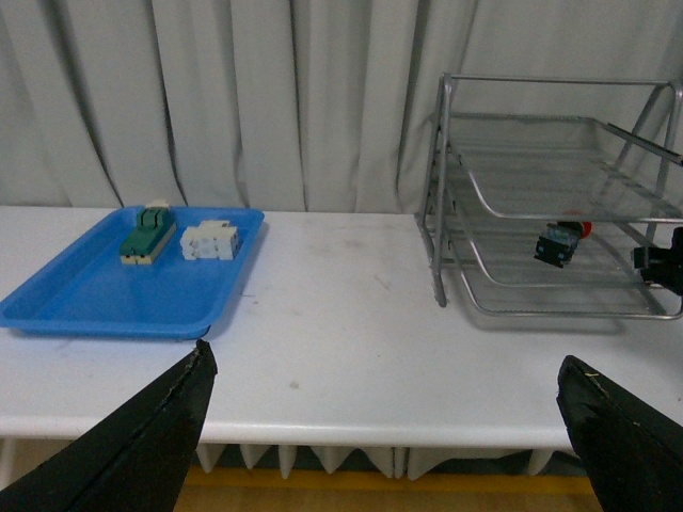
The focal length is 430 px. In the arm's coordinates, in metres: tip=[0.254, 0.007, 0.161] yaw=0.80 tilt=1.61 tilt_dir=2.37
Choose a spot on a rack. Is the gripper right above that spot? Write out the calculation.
Rack: pixel (492, 202)
Where the gripper would land: below the image
Offset right in the image ≈ 0.142 m
Offset up in the image ≈ 0.316 m
Image right, in the arm's axes = (cos(yaw), sin(yaw)) = (cos(0.80), sin(0.80)) = (0.697, 0.717)
Image up, in the arm's axes = (-sin(yaw), cos(yaw)) = (-0.717, 0.697)
Move = offset right × image right + offset up × image up = 0.142 × (0.697, 0.717) + 0.316 × (-0.717, 0.697) = (-0.128, 0.322) m
Goal = tip + move = (0.254, 0.007) + (-0.128, 0.322) = (0.126, 0.329) m
Length of the move = √((-0.128)² + 0.322²) = 0.347 m
Lined up (within 0.02 m)? 0.347 ≥ 0.02, so no
